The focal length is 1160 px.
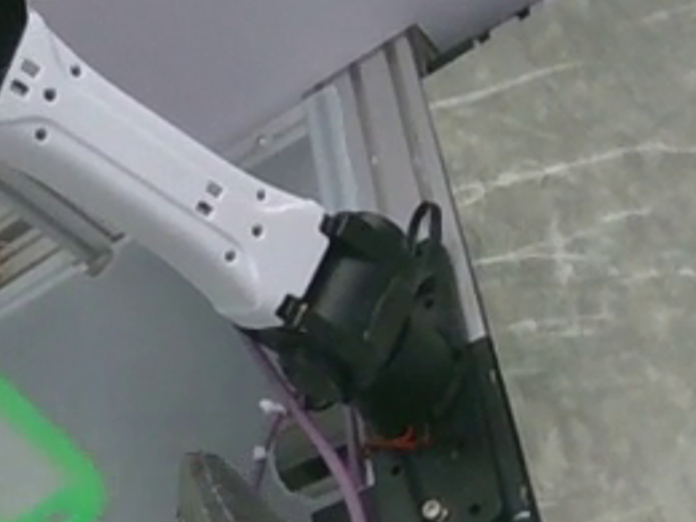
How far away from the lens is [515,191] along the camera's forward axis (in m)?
0.756

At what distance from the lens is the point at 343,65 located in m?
0.895

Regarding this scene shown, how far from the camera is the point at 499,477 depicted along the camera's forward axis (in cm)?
64.7

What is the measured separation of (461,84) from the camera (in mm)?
832

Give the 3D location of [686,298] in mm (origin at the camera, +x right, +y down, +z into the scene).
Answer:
(168, 20, 652)

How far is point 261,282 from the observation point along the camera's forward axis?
1.891ft

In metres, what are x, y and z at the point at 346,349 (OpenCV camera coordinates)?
(-0.003, 0.044, 0.593)

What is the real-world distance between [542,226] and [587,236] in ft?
0.100

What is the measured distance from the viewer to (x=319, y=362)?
60.2 centimetres

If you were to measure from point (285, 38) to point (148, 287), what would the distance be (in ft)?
0.702

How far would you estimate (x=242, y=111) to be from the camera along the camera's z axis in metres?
0.913

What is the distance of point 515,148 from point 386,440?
0.688ft

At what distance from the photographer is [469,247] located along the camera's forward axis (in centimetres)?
75.0

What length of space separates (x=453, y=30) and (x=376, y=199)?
0.152 m

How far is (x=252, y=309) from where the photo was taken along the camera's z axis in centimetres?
58.1

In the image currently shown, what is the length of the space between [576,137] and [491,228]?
0.073 m

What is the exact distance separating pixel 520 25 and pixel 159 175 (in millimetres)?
359

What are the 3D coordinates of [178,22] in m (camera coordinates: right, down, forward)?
(-0.124, -0.172, 0.842)
